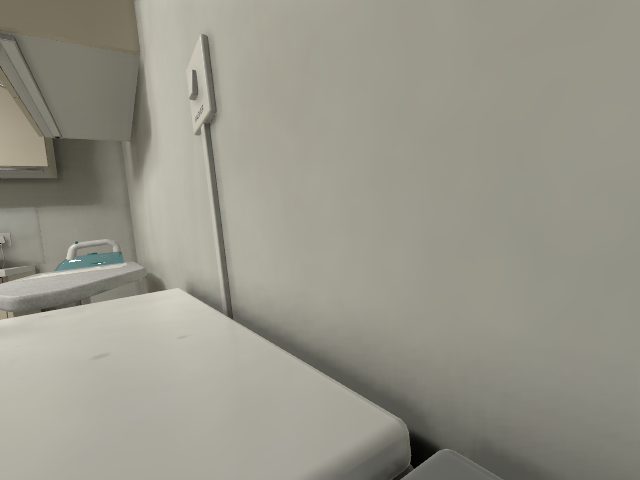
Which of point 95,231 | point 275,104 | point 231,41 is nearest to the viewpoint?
point 275,104

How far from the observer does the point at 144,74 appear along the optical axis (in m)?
0.825

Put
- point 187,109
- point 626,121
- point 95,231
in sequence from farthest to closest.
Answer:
point 95,231 > point 187,109 > point 626,121

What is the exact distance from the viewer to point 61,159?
2.048 m

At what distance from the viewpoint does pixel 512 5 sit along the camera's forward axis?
9.7 centimetres

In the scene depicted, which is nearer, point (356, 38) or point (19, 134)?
point (356, 38)

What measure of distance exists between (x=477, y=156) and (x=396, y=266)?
6.0 cm

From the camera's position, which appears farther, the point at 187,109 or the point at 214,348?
the point at 187,109

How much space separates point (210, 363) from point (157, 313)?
0.758 feet

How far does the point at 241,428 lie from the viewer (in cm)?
14.2

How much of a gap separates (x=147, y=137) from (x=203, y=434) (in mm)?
984

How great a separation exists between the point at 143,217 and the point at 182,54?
1086 millimetres

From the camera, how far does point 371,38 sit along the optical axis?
0.483 feet

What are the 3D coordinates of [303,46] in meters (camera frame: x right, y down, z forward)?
(-0.010, -0.120, 0.195)

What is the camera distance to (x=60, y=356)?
27.5cm

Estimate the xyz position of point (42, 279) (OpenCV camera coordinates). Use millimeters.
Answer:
(-810, 115, 919)

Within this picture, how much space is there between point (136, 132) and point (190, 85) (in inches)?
39.97

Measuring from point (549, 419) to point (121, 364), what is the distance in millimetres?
266

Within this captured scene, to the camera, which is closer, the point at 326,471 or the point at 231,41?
the point at 326,471

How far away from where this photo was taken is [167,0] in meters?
0.499

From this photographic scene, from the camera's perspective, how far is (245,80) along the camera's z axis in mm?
276

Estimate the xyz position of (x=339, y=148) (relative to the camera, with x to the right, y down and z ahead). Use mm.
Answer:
(11, -51, 176)

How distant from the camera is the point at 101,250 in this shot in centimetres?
214.9
